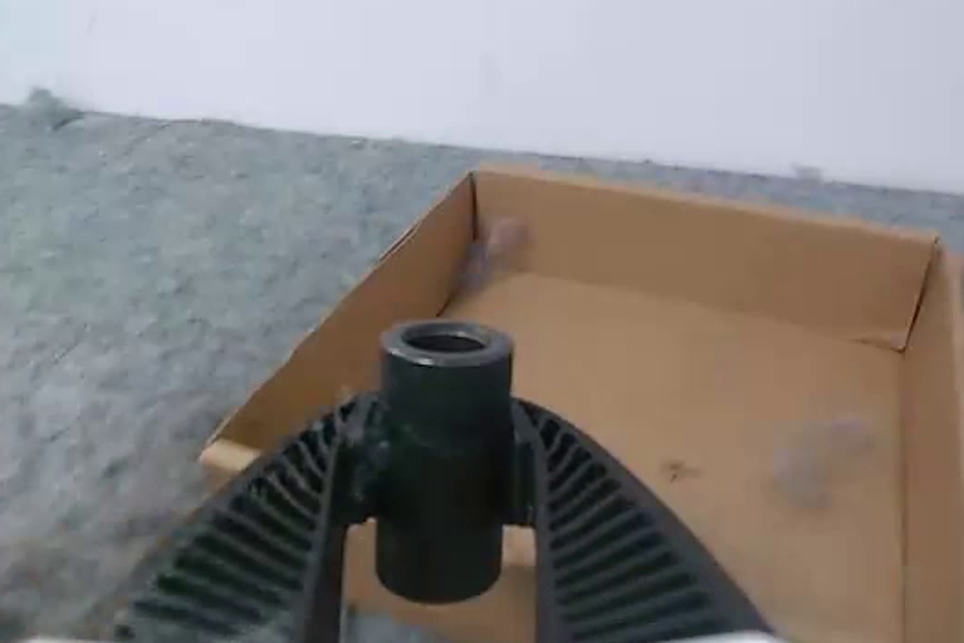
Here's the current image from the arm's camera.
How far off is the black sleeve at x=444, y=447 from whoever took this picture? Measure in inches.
Approximately 4 in
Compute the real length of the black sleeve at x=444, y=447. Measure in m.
Approximately 0.04 m
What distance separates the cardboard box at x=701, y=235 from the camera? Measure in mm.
Approximately 282 mm
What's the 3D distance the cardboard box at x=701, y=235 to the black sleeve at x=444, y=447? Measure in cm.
Approximately 19 cm
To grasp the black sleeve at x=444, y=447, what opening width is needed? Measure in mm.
Approximately 19 mm
